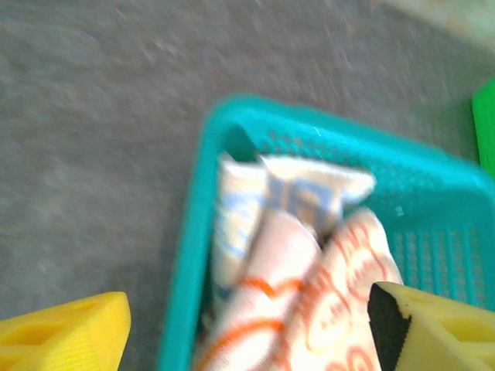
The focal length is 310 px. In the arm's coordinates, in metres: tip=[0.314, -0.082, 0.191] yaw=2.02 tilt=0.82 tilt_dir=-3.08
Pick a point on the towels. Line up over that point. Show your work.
Towels: at (309, 294)
Where the gripper would land: (196, 290)
Gap right in the image ≈ 0.080 m
Gap up in the image ≈ -0.004 m
Image right, in the arm's axes = (cos(yaw), sin(yaw)) = (cos(2.02), sin(2.02)) = (-0.434, 0.901)
Image up, in the arm's axes = (-sin(yaw), cos(yaw)) = (-0.901, -0.434)
Move = gap right × image right + gap up × image up = 0.080 × (-0.434, 0.901) + (-0.004) × (-0.901, -0.434) = (-0.031, 0.074) m
Target = tip + move = (0.314, -0.082) + (-0.031, 0.074) = (0.283, -0.008) m
Length of the move = √((-0.031)² + 0.074²) = 0.080 m
Lined up to begin with (within 0.02 m)? 0.080 ≥ 0.02, so no
